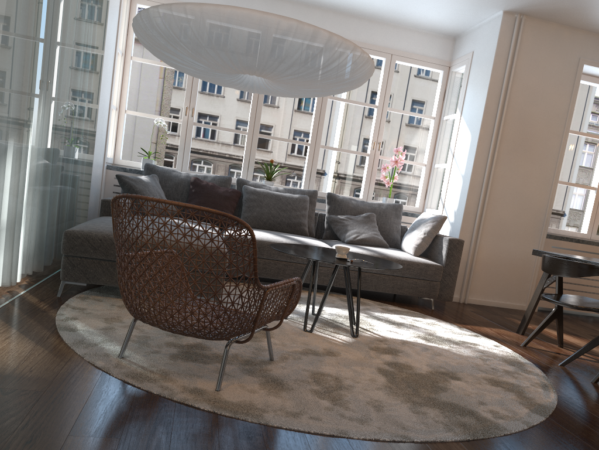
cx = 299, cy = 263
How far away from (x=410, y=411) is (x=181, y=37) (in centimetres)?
215

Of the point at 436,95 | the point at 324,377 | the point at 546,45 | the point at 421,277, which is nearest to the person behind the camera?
the point at 324,377

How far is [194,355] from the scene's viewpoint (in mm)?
2395

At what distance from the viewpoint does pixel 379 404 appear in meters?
2.16

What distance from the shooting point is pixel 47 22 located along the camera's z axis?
9.32 feet

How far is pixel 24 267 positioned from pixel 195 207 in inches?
66.0

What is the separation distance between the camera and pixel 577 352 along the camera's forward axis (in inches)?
130

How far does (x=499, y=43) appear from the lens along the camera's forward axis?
488cm

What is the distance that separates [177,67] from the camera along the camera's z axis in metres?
3.19

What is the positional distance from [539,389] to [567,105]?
354 cm

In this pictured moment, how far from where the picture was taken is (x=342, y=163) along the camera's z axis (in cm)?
5520

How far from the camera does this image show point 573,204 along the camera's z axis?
52944 mm

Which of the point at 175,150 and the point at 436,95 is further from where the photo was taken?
the point at 175,150

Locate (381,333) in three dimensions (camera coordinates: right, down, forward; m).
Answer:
(0.54, 0.45, 3.38)

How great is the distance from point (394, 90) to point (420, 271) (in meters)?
53.0

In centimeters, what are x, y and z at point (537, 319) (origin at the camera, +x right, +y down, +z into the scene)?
(229, 53, 496)

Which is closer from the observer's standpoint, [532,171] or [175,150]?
[532,171]

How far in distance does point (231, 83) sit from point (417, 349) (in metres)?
2.06

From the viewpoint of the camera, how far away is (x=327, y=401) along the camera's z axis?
2.10 m

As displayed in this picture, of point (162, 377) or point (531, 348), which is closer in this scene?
point (162, 377)

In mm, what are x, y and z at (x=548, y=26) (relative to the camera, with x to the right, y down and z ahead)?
(2384, -2269, 4943)

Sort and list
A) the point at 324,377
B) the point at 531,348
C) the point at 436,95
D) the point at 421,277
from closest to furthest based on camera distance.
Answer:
the point at 324,377 → the point at 531,348 → the point at 421,277 → the point at 436,95

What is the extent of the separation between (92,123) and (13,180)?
1728 mm
